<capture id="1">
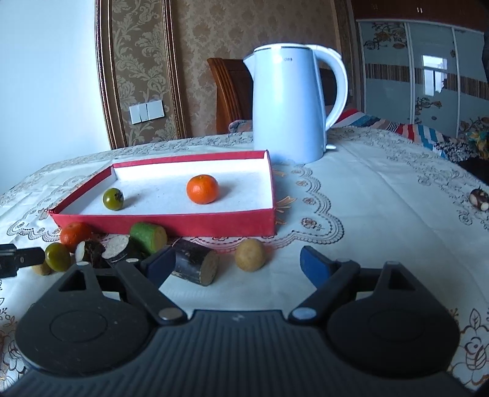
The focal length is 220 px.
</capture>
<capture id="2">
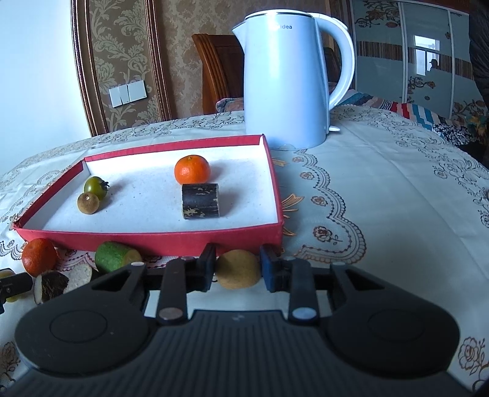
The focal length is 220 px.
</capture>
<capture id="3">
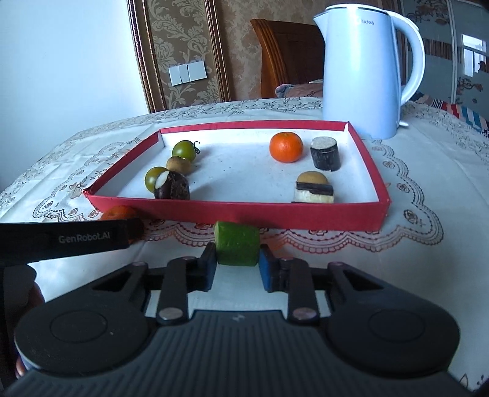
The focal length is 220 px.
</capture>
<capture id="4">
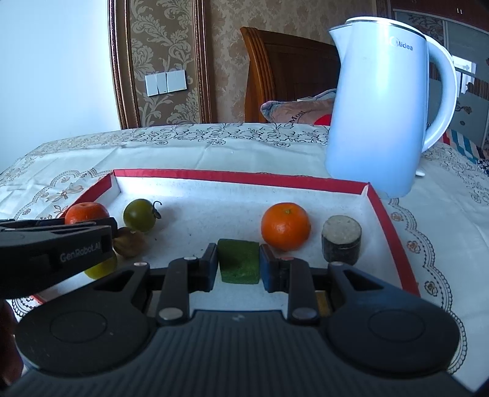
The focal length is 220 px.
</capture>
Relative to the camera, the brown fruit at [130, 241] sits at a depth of 18.4 cm.
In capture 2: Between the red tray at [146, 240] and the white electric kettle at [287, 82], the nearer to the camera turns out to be the red tray.
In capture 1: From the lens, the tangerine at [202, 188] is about 29.3 cm away.
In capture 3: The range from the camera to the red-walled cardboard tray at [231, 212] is 19.1 cm.
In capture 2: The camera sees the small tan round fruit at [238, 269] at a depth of 12.6 cm.
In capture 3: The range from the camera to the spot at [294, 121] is 32.2 cm.
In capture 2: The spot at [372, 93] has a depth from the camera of 281.4 cm.
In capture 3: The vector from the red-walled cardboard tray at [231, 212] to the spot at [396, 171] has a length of 22.1 cm.
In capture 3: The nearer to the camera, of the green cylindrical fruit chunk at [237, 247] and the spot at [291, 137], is the green cylindrical fruit chunk at [237, 247].
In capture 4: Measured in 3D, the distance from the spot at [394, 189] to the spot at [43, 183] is 60.9 cm.
